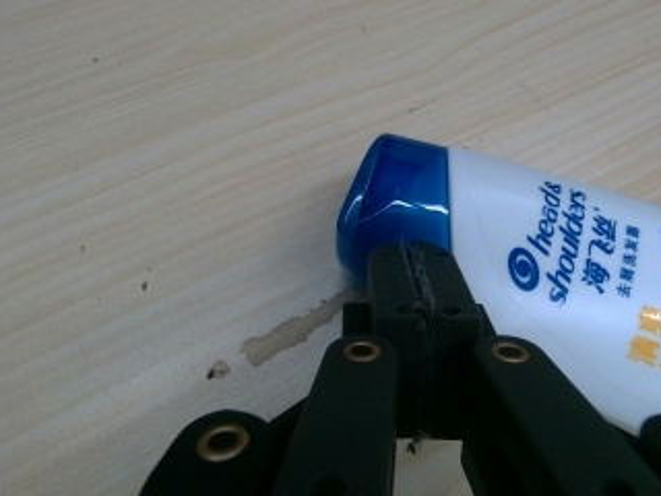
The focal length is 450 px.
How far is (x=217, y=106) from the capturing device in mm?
182

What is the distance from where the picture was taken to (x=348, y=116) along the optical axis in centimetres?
17.6

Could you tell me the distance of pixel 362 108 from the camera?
177 millimetres

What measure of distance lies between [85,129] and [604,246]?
18.3cm

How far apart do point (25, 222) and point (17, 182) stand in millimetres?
19

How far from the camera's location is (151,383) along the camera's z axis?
0.434 feet

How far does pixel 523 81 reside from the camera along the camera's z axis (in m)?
0.180

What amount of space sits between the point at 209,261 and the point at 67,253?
1.87 inches

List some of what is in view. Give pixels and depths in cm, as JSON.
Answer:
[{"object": "bottle", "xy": [593, 280], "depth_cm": 9.0}, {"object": "small dark stain", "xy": [286, 337], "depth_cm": 13.6}]

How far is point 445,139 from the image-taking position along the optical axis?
0.168 metres

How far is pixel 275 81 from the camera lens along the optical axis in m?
0.187

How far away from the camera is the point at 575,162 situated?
0.524 ft

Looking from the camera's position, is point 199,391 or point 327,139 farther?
point 327,139

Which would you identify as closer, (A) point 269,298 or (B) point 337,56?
(A) point 269,298

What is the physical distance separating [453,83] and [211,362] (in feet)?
0.462

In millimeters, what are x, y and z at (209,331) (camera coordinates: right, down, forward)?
(-36, 25, 138)

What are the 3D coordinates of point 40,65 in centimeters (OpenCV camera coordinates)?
(-12.2, -7.7, 19.9)

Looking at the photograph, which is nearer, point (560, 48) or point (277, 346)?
point (277, 346)
